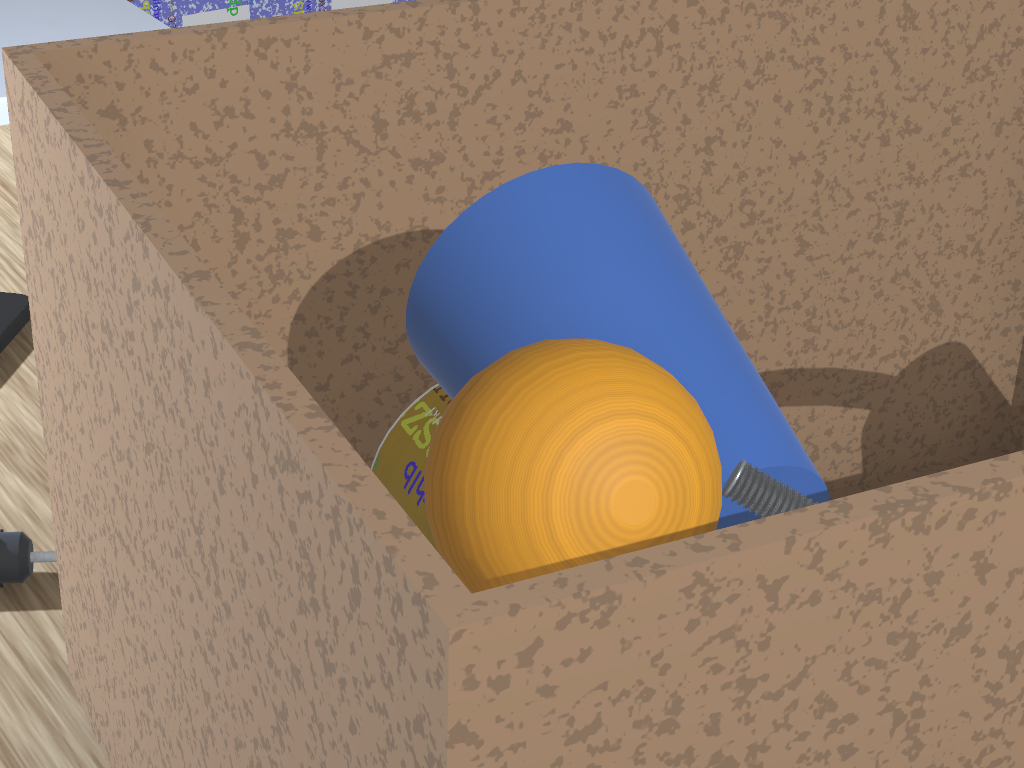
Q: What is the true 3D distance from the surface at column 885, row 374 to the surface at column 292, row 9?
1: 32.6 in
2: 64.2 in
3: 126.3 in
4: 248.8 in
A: 3
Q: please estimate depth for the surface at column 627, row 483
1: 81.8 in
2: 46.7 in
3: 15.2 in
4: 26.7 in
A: 3
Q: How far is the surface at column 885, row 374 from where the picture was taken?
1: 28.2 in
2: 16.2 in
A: 1
